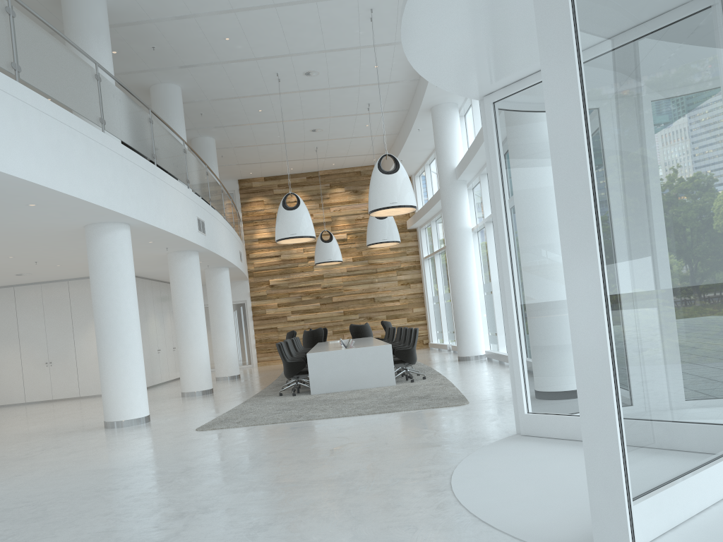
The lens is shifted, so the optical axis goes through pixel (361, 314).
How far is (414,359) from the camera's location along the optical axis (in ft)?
37.2

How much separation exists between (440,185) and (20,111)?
10053mm

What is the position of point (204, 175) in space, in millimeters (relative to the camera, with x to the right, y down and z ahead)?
(-3559, -3150, 14186)

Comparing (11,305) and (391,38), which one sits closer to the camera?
(391,38)

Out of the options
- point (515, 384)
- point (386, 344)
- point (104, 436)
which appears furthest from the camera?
point (386, 344)

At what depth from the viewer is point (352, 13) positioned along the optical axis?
36.8ft

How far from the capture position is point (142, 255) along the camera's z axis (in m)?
13.4

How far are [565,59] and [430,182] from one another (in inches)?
713

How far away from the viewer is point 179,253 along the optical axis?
1327 centimetres

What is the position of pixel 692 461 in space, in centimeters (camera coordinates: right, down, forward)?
(131, 59, 248)

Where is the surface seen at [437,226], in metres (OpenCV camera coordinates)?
(2.46, -2.86, 20.32)

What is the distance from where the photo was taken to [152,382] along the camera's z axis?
17.4 m

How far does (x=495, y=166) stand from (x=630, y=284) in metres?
3.33

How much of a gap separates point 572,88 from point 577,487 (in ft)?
8.08

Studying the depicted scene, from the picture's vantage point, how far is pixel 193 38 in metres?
11.5

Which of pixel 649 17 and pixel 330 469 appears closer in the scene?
pixel 649 17

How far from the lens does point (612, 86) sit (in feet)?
8.51

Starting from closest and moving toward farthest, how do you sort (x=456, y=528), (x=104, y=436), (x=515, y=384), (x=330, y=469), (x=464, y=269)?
(x=456, y=528) → (x=330, y=469) → (x=515, y=384) → (x=104, y=436) → (x=464, y=269)

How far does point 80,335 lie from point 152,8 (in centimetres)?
887

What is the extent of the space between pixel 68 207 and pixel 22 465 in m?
3.34

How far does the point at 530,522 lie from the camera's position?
11.2 ft

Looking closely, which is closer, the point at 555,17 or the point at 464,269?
the point at 555,17

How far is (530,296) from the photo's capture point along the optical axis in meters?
5.55
